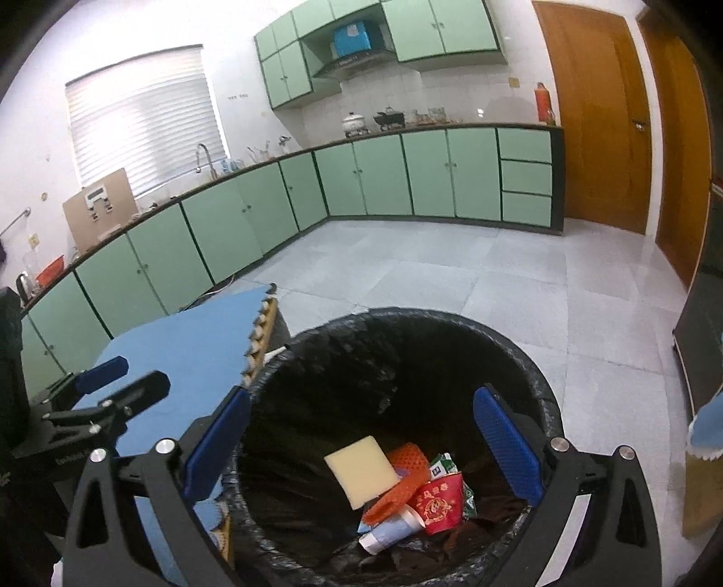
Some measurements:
Of the two, the small green carton at (x=441, y=465) and the red paper cup at (x=441, y=501), the farther is the small green carton.
The blue-white paper cup at (x=393, y=531) is at a depth of 25.8 centimeters.
Along the depth axis, the surface at (x=359, y=122) lies beyond the surface at (x=165, y=243) by 66.6 centimeters.
Between the surface at (x=591, y=292) and the surface at (x=475, y=242), the lens is nearest to the surface at (x=591, y=292).
The distance from the camera to the surface at (x=327, y=456) is 35.5 centimeters.
